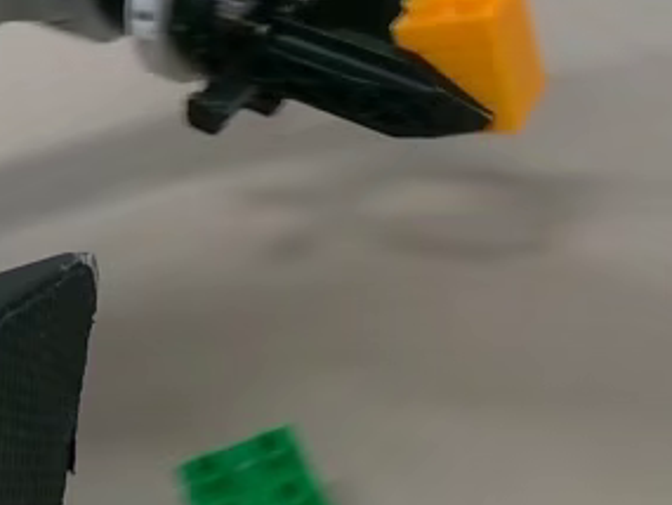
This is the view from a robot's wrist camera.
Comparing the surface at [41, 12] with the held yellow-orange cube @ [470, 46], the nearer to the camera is the held yellow-orange cube @ [470, 46].
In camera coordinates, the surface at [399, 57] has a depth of 27 cm.
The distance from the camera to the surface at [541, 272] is 32 cm.
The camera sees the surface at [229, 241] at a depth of 35 cm.
